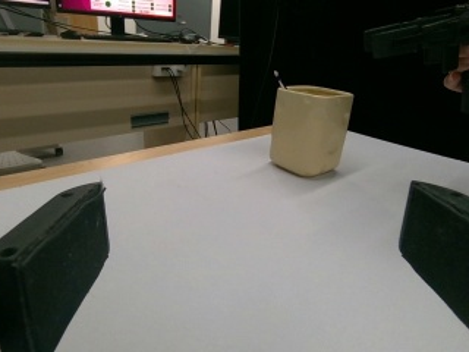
What's the distance to the beige square cup at x=312, y=107 from the camera position?
Answer: approx. 38.8 cm
Let's figure out how wide the beige square cup at x=312, y=107 is.
Answer: approx. 9.8 cm
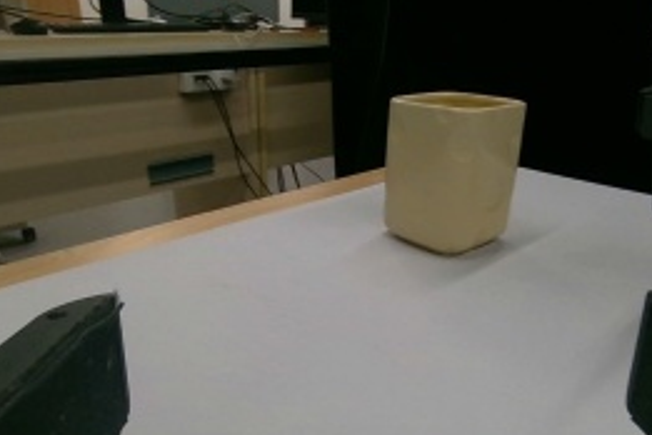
What's the distance to the beige square cup at x=455, y=131 from the camera position?
Answer: approx. 37.1 cm
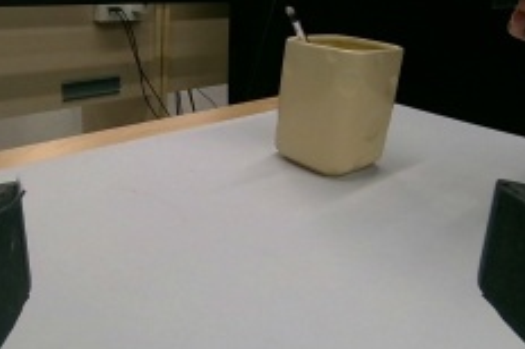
What's the distance to the beige square cup at x=340, y=69 from the camera position?
Answer: approx. 38.9 cm
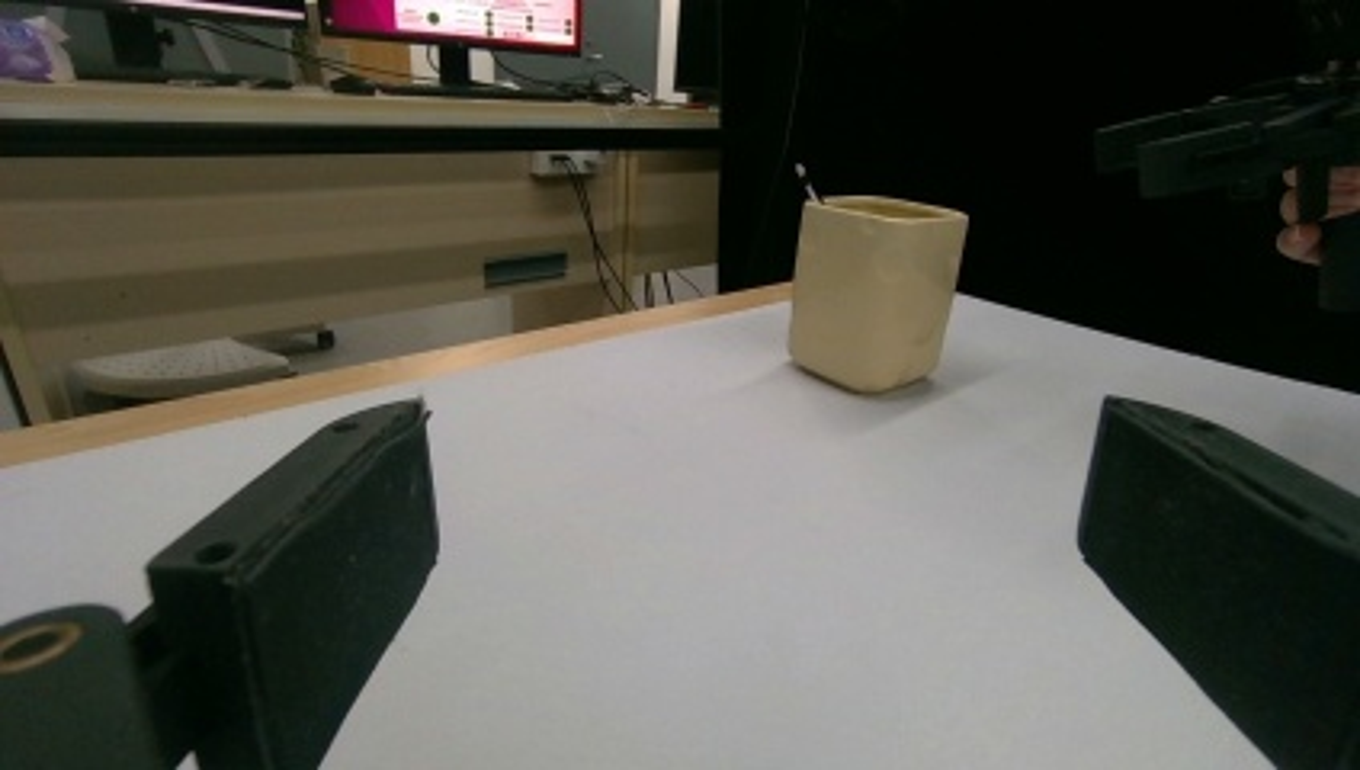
What's the distance to the beige square cup at x=880, y=245 from the camera position?
Answer: approx. 39.3 cm
